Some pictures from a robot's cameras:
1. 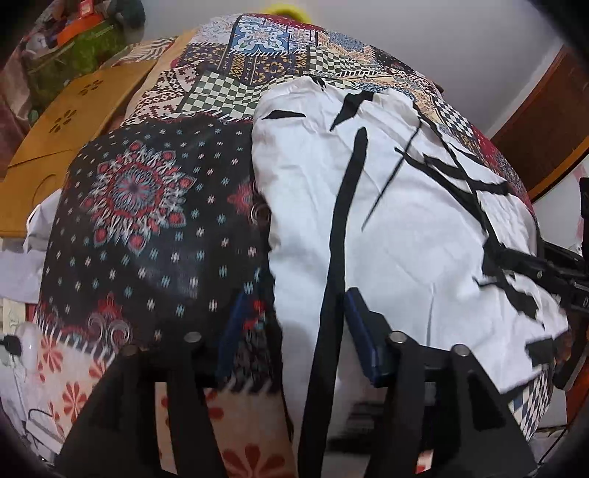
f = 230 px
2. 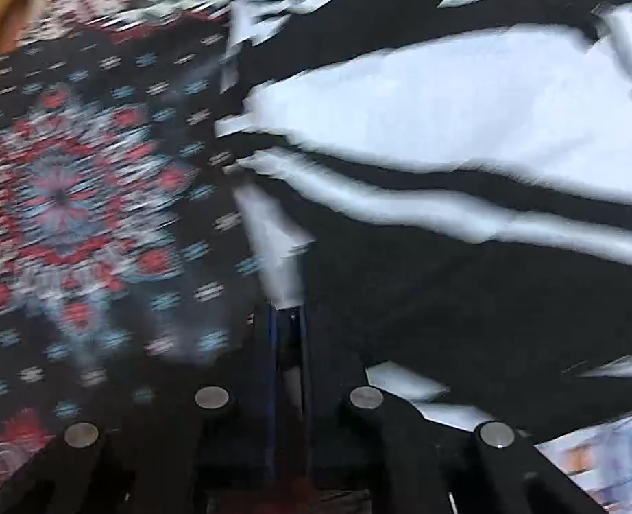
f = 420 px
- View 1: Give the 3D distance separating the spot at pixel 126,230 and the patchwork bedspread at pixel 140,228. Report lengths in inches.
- 0.5 inches
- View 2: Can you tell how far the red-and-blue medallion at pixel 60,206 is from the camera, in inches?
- 5.5 inches
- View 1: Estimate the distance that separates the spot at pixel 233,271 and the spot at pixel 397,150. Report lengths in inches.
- 5.8 inches
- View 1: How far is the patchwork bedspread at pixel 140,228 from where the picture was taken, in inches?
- 5.5 inches
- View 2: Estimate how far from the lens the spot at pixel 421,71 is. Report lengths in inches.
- 5.9 inches
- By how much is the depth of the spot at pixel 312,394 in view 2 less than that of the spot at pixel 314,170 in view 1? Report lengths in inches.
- 2.4 inches
